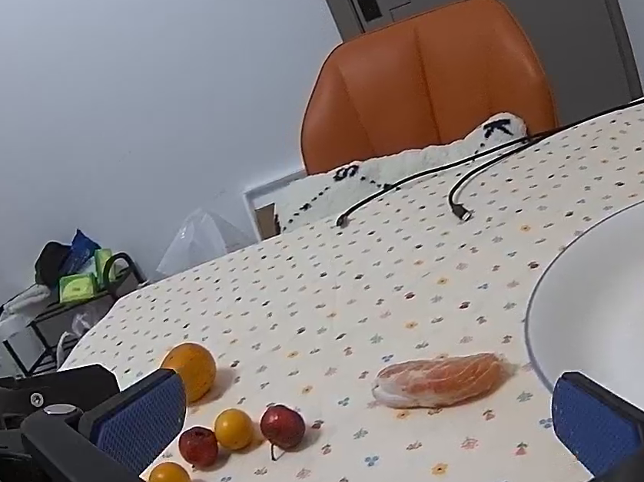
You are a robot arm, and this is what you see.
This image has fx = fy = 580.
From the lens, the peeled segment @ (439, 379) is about 11.3 inches away.
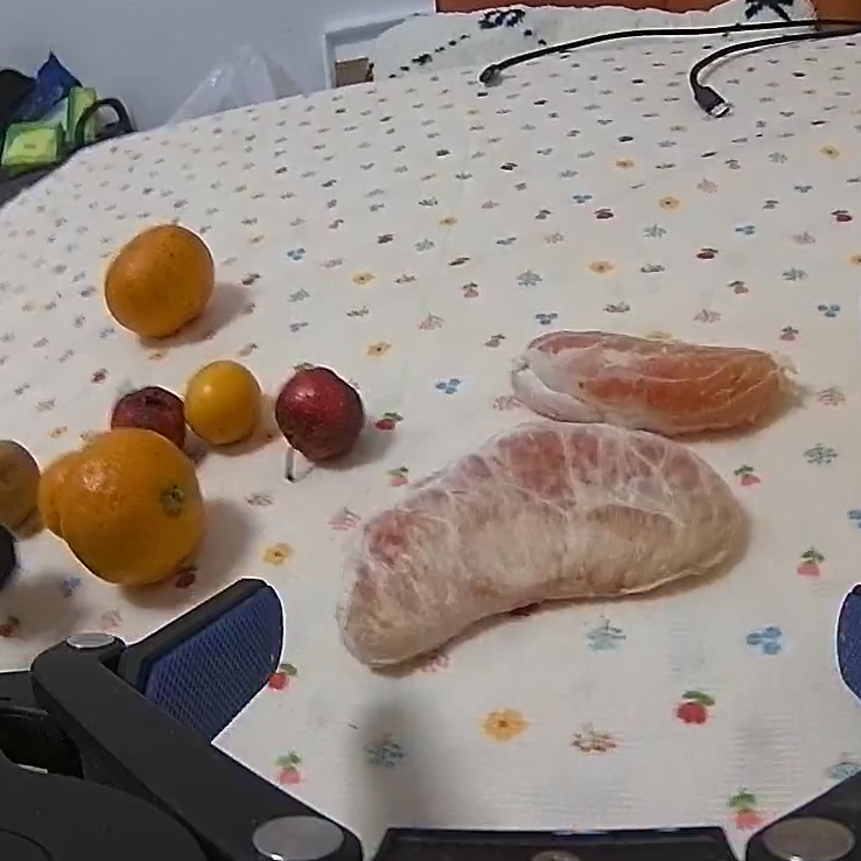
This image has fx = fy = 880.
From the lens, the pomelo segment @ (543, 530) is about 7.4 inches away.
